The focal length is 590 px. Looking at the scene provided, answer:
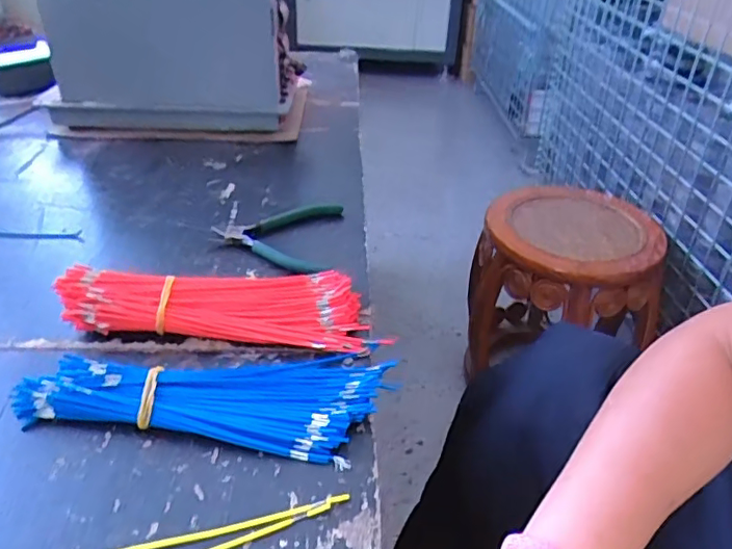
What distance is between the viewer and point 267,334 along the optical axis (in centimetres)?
49.8

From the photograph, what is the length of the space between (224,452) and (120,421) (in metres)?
0.079

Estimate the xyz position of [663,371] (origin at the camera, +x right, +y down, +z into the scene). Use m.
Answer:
(0.177, 0.058, 0.344)

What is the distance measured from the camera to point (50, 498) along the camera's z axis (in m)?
0.389

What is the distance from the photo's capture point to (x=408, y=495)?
1006 millimetres

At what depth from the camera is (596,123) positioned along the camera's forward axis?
4.162ft

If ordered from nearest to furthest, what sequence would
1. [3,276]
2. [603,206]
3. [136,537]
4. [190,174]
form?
[136,537] < [3,276] < [190,174] < [603,206]

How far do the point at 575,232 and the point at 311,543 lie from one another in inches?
31.06

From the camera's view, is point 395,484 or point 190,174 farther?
point 395,484

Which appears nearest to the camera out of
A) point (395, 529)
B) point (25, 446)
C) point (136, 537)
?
point (136, 537)

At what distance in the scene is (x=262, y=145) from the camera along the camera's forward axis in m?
0.845

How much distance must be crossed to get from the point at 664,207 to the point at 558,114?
52.7cm

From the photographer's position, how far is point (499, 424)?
1.705ft

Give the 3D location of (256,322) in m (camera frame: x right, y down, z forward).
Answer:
(-0.092, 0.041, 0.502)

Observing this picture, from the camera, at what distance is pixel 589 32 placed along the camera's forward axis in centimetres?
129.3

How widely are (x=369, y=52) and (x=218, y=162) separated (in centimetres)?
185.0

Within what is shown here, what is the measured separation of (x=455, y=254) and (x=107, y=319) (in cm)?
115.5

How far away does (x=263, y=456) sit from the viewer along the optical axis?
414mm

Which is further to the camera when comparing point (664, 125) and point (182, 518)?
point (664, 125)

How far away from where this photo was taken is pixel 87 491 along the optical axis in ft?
1.292

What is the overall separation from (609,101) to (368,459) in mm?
1056

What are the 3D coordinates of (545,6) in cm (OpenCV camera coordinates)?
(53.3, -79.5, 173.3)

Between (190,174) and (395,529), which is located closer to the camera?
(190,174)
